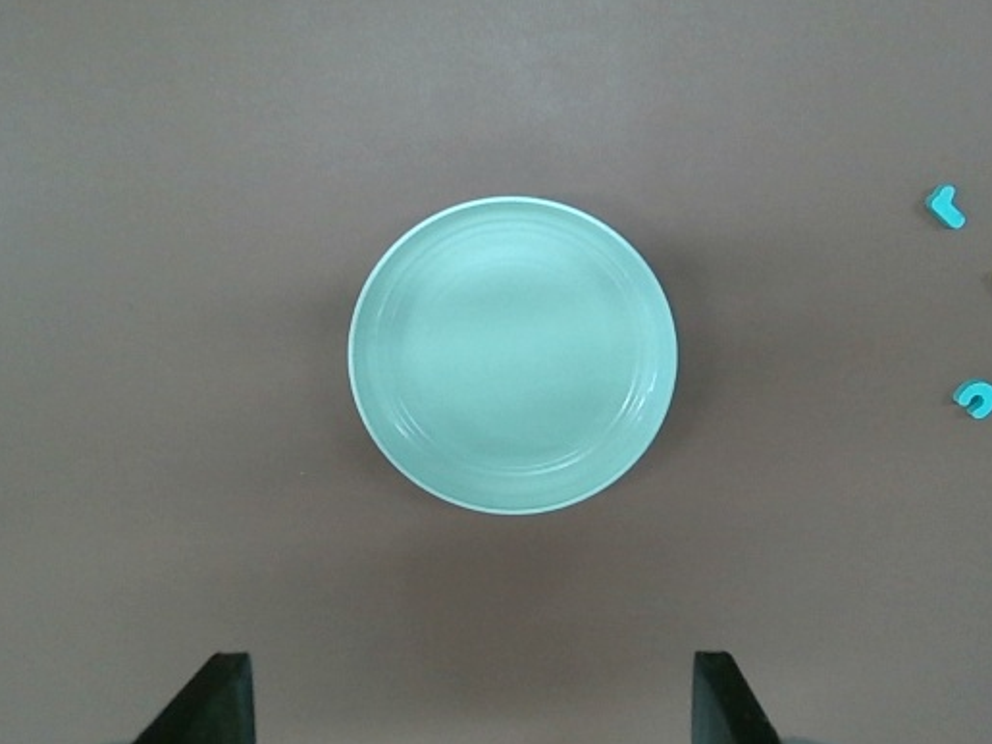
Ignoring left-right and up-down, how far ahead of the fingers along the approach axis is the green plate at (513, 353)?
Roughly 30.7 cm ahead of the tips.
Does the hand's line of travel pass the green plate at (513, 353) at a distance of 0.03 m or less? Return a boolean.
false
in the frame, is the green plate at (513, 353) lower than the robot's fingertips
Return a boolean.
False.
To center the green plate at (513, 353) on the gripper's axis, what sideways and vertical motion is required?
Shift 0.4 cm right and 5.6 cm up.
